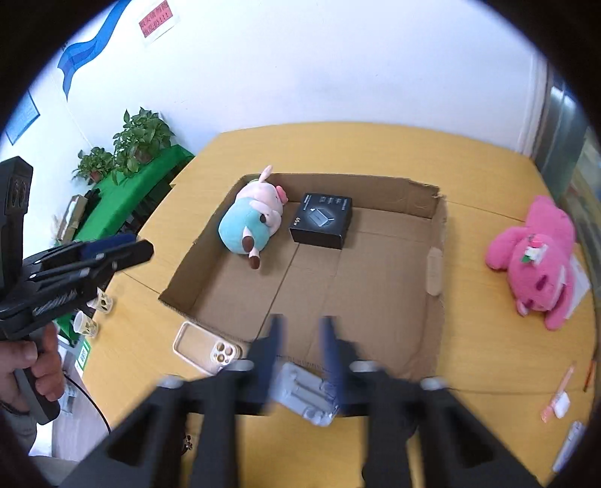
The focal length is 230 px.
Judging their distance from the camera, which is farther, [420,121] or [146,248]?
[420,121]

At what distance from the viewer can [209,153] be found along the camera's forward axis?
2.692ft

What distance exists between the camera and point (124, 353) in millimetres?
373

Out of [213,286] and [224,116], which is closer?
[213,286]

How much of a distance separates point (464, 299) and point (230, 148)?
870 mm

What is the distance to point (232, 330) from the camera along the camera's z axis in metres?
0.36

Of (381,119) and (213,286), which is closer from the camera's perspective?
(213,286)

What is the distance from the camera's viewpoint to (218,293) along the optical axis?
407mm

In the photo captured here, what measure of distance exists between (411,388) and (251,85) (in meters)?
0.97

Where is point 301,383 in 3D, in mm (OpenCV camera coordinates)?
(2, 167, 277)

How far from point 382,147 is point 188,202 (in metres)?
0.60

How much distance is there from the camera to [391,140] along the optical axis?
58.0cm

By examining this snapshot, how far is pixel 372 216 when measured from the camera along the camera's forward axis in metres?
0.42

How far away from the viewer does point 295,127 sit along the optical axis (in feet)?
2.49

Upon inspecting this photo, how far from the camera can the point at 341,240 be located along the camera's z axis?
37.8cm

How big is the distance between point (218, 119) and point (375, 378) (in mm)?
1112

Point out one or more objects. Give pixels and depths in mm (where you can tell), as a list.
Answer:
- clear phone case (205, 347)
- black carton (321, 220): 393 mm
- table (376, 150): 561 mm
- pink toy (537, 259)
- grey plastic tray (304, 394): 268 mm
- pig toy (252, 222): 376 mm

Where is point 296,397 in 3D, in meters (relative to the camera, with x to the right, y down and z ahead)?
(-0.005, 0.187, 0.271)
